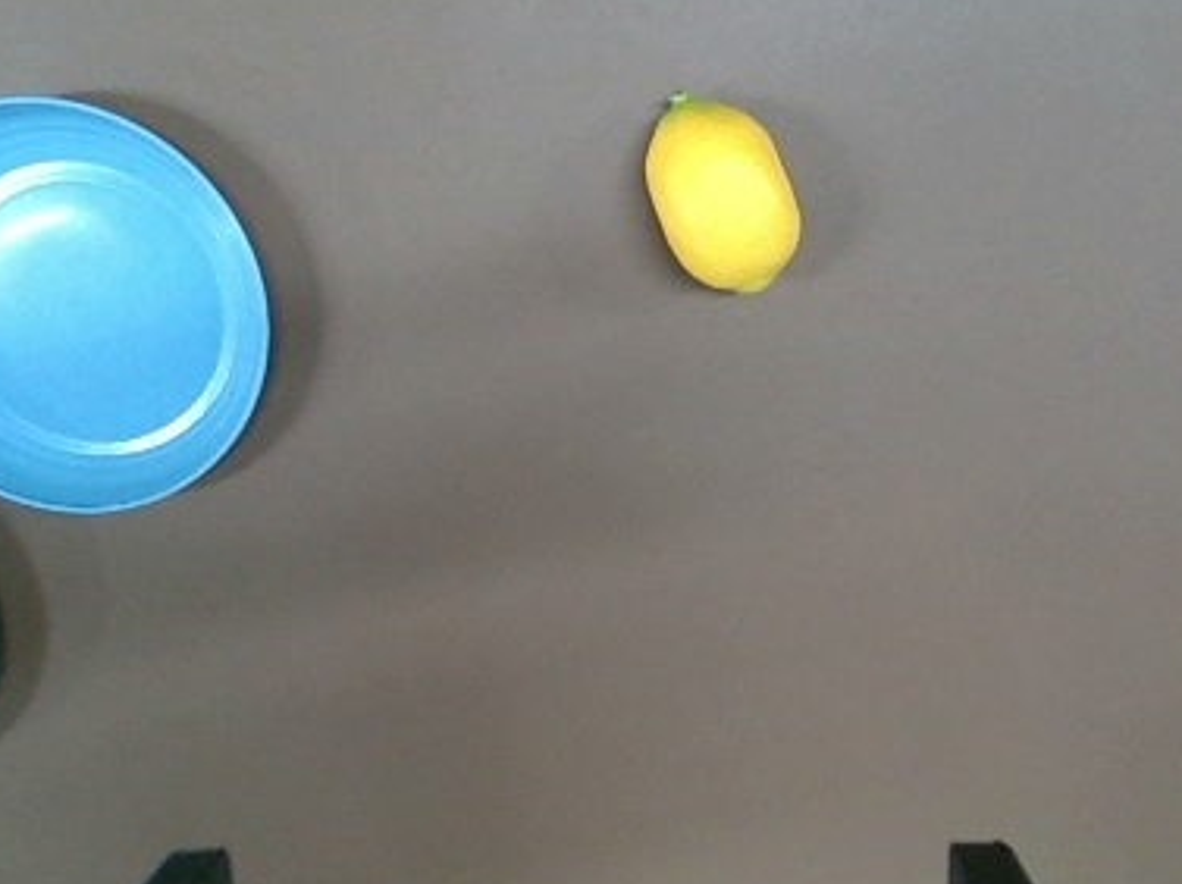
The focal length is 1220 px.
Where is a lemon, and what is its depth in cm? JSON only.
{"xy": [719, 189], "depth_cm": 49.7}
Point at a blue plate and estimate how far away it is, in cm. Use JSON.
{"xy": [58, 308], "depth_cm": 57.5}
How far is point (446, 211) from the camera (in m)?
0.575
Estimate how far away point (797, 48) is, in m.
0.549
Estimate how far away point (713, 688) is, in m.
0.630
